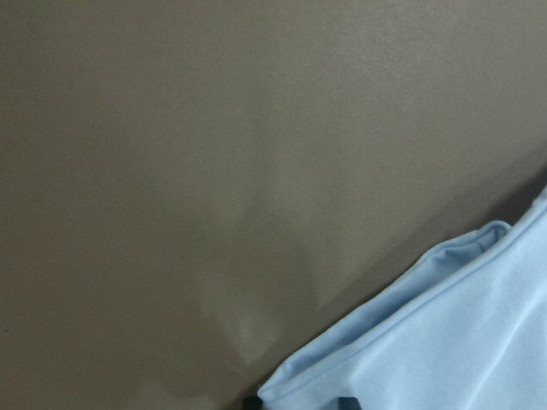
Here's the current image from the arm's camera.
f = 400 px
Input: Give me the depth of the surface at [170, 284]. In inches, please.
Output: Around 5.5in
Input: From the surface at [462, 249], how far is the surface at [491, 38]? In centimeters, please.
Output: Around 9.6cm
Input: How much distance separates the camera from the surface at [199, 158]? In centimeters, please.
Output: Around 13.9cm
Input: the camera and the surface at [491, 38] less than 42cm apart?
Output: Yep
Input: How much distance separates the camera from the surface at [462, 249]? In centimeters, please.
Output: Around 16.9cm
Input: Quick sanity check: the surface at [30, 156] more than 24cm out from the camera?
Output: Nope
